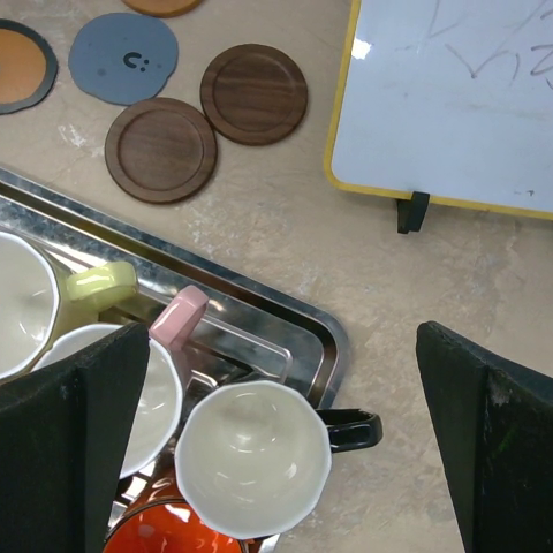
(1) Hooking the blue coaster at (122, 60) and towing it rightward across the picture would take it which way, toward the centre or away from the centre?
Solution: toward the centre
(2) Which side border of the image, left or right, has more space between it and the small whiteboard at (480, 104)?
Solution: left
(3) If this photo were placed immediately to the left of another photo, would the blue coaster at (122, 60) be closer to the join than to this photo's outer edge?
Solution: no
